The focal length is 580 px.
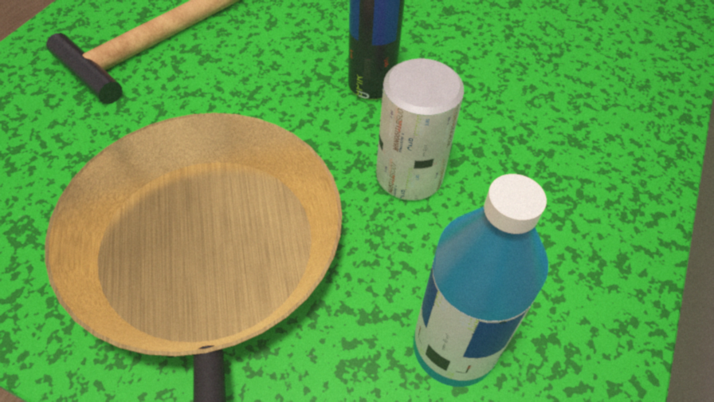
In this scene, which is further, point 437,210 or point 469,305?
point 437,210

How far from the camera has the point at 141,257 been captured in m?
0.50

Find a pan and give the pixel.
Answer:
(194,238)

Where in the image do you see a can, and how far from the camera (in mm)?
[417, 127], 467 mm

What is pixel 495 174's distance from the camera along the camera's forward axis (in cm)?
57.4

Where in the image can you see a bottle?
[482, 283]

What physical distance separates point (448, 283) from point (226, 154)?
301 mm

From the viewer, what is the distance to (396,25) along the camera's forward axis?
22.00 inches

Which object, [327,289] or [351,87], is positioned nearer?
[327,289]

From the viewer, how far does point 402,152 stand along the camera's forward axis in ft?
1.63

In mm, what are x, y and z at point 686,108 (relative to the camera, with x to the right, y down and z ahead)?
(363, -101, 636)

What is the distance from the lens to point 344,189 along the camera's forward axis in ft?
1.83

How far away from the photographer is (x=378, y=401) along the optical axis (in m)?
0.44

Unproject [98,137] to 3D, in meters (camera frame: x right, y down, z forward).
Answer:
(-0.263, -0.064, 0.589)

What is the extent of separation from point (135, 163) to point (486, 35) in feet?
1.42

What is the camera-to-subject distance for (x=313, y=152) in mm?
525

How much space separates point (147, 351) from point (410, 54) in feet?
1.44

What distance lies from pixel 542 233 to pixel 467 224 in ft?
0.74

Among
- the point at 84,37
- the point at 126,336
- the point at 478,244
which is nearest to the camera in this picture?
the point at 478,244

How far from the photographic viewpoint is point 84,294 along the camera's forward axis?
45.9cm

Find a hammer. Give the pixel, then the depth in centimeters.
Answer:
[126, 46], 64.2 centimeters
